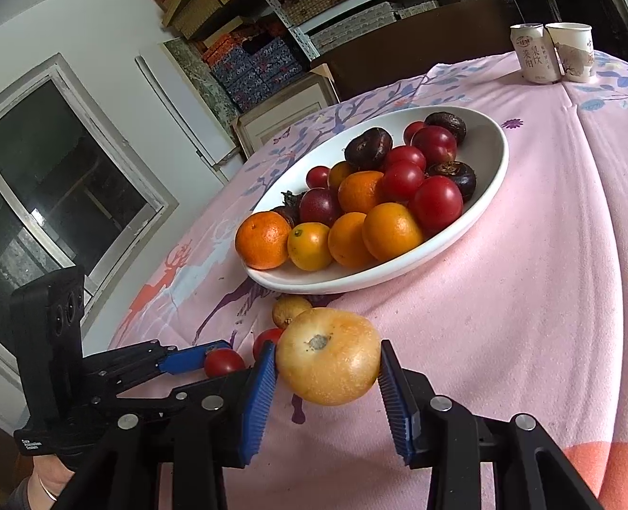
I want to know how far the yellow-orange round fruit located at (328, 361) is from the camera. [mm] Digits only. 103
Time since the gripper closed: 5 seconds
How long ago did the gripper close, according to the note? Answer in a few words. 5 seconds ago
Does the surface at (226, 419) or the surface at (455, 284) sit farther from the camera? surface at (455, 284)
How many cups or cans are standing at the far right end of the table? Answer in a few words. Two of them
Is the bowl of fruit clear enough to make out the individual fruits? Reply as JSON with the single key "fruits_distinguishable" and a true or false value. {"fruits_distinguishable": true}
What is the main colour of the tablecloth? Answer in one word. Pink
